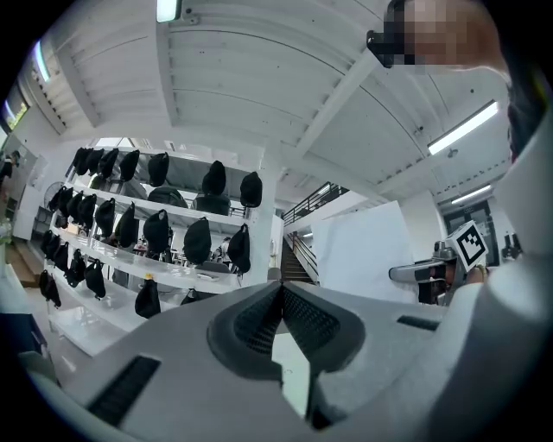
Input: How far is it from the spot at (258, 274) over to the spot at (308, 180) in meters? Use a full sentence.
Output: As the crow flies, the spot at (258, 274) to the spot at (308, 180) is 4.64 metres.
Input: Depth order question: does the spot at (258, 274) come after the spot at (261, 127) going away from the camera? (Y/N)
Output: N
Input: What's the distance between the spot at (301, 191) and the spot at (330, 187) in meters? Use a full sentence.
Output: The spot at (301, 191) and the spot at (330, 187) are 1.75 metres apart.
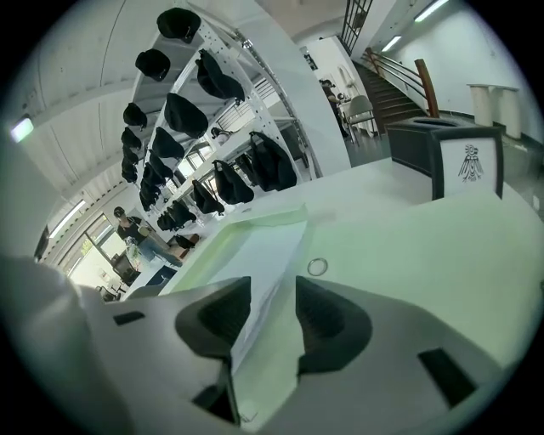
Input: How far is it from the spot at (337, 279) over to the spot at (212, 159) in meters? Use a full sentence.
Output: As the crow flies, the spot at (337, 279) to the spot at (212, 159) is 0.67 metres.
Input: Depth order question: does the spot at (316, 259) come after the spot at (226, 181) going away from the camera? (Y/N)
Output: N
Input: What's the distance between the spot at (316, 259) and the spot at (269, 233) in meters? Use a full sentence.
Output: The spot at (316, 259) and the spot at (269, 233) are 0.11 metres apart.
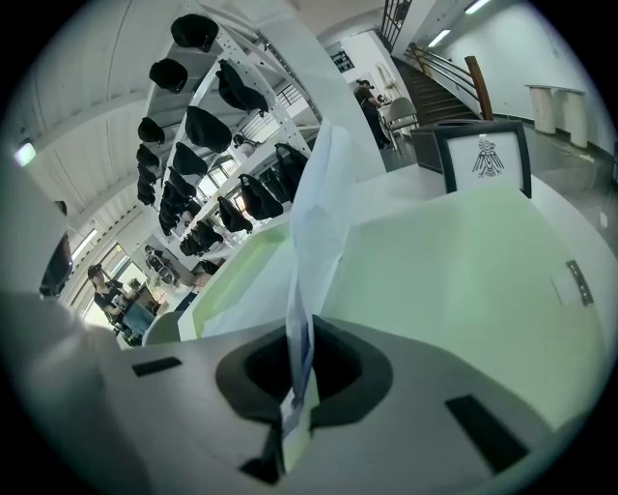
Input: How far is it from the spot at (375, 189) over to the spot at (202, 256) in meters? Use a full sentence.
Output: As the crow flies, the spot at (375, 189) to the spot at (202, 256) is 1.96 metres.
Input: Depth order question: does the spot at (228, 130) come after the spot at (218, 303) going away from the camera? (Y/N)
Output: Y
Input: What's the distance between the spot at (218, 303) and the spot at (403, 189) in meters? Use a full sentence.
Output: The spot at (218, 303) and the spot at (403, 189) are 0.46 metres apart.
